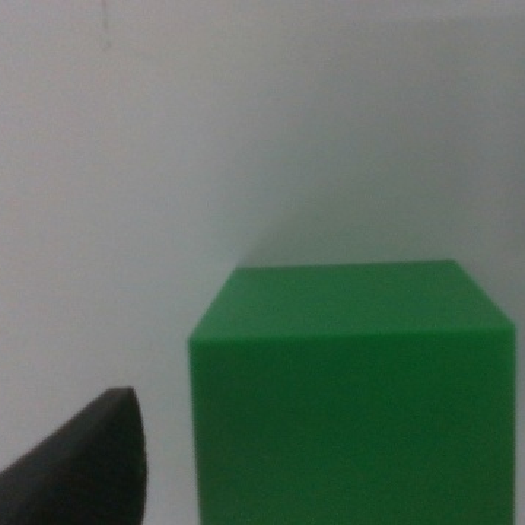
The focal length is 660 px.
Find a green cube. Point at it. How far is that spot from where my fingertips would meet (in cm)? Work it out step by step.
Where the fingertips would meet: at (350, 434), depth ≈ 11.9 cm
Green cube: at (352, 356), depth ≈ 10.9 cm
Forward = object depth − fingertip depth = 10.9 − 11.9 = -1.0 cm
Right of the fingertips ≈ 0.0 cm
Down from the fingertips ≈ -1.6 cm
Total distance = √(forward² + right² + down²) = √((-1.0)² + 0.0² + (-1.6)²) = 1.9 cm
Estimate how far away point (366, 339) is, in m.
0.108
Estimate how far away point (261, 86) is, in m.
0.151
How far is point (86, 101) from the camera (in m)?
0.151
